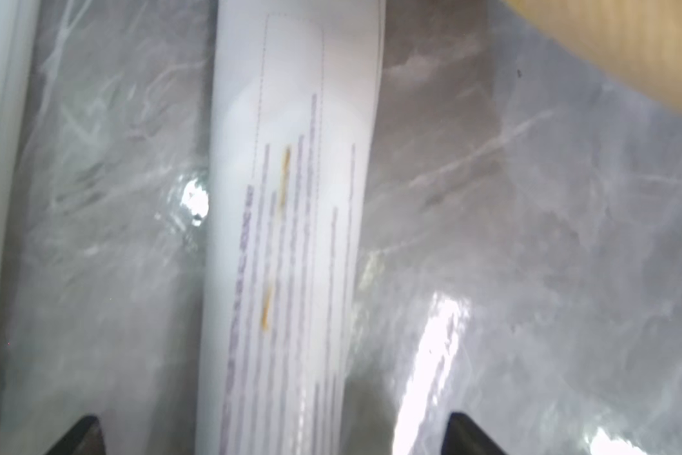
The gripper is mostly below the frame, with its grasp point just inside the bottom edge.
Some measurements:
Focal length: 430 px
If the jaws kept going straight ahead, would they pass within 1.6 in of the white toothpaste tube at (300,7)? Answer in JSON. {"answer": false}
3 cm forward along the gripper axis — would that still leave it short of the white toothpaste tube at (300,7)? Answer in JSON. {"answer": true}
